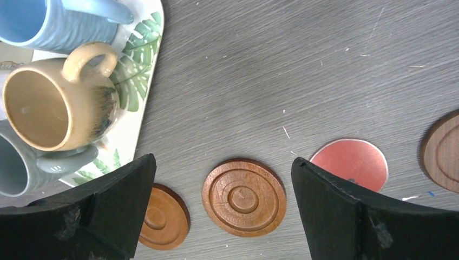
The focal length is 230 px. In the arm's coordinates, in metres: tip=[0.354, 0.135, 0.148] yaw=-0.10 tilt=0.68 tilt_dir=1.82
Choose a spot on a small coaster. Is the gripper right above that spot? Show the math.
Small coaster: pixel (349, 158)
Spot straight below the gripper: (254, 122)
Offset right in the image ~ 0.108 m
Offset up in the image ~ -0.036 m
Image right, in the arm's axes = (cos(yaw), sin(yaw)) = (cos(-0.10), sin(-0.10)) = (0.995, -0.100)
Image up, in the arm's axes = (-sin(yaw), cos(yaw)) = (0.100, 0.995)
Move = offset right * image right + offset up * image up = 0.108 * (0.995, -0.100) + (-0.036) * (0.100, 0.995) = (0.104, -0.047) m
Target = tip + move = (0.354, 0.135) + (0.104, -0.047) = (0.458, 0.088) m
Length of the move = sqrt(0.104**2 + (-0.047)**2) = 0.114 m
Lined up (within 0.02 m)? 0.114 >= 0.02, so no
